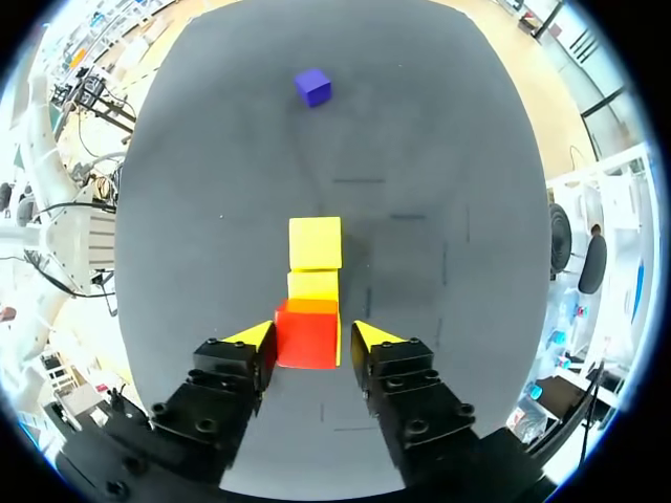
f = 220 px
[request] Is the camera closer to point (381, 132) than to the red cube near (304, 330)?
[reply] No
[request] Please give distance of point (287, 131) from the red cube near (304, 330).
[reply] 20.9 centimetres
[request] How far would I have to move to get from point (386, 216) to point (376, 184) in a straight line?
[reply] 3.3 centimetres
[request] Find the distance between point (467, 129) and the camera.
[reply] 20.7 centimetres
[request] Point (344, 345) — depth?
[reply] 21.3 centimetres
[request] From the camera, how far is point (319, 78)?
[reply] 19.1 centimetres
